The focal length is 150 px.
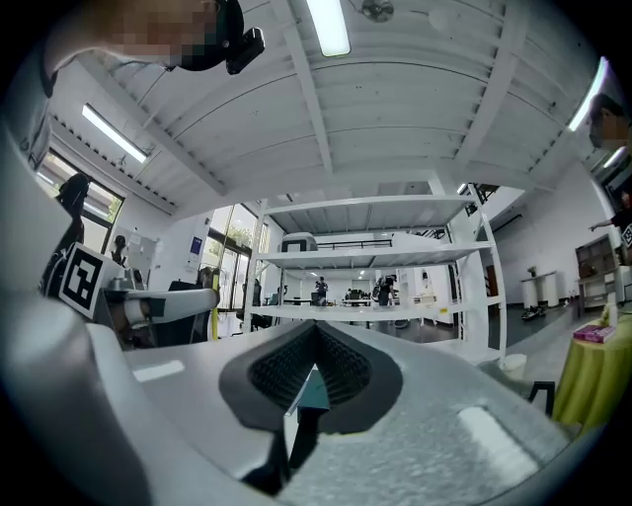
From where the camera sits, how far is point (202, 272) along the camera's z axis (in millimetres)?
3715

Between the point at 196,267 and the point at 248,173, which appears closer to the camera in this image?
the point at 248,173

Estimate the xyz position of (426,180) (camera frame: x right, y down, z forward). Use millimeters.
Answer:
(1508, -929, 1666)

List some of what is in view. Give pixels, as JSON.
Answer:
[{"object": "teal box", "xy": [313, 389]}]

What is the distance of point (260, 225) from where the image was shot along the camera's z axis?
1233 millimetres

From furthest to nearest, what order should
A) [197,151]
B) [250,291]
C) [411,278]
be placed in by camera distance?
[411,278] → [197,151] → [250,291]

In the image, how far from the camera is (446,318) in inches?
98.23

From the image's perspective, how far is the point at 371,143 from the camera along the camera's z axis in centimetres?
155.1

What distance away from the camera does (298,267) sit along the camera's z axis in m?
1.55

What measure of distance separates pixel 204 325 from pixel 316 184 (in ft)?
6.83

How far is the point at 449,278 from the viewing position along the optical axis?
253.6 centimetres

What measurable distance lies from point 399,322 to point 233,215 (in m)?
6.59

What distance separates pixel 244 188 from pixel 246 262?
447.6 cm

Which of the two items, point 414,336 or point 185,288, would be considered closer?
point 185,288

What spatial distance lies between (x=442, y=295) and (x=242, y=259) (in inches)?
264.69

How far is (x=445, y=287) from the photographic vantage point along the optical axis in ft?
8.52

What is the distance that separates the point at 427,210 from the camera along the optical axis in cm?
113.8

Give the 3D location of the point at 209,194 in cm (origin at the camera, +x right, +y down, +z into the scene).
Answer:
(-208.9, -106.5, 248.6)
